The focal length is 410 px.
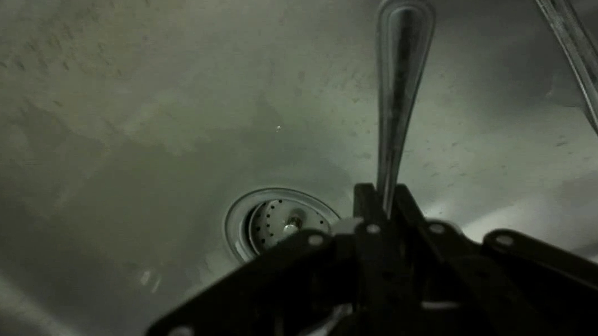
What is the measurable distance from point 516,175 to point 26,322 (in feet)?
1.686

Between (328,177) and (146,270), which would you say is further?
(146,270)

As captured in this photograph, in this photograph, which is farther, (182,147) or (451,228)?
(182,147)

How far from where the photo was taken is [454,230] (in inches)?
5.02

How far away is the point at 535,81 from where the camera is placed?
0.230m

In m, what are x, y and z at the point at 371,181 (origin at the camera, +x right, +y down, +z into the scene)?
(0.052, 0.010, 0.293)

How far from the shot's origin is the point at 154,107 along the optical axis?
300 millimetres

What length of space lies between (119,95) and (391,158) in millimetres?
224

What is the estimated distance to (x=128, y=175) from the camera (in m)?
0.343

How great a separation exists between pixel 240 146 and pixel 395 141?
0.168 meters

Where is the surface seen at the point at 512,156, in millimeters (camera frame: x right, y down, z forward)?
(135, -7, 258)

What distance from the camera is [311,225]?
33.0 cm

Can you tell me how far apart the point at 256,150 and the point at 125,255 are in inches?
7.68

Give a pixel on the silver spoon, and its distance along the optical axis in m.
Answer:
[401,59], 0.138 m

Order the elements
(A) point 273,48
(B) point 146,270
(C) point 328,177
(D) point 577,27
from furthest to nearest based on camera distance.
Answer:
(B) point 146,270, (C) point 328,177, (A) point 273,48, (D) point 577,27

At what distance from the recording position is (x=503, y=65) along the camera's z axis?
0.229m

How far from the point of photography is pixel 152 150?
0.323m

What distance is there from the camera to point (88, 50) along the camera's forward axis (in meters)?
0.285
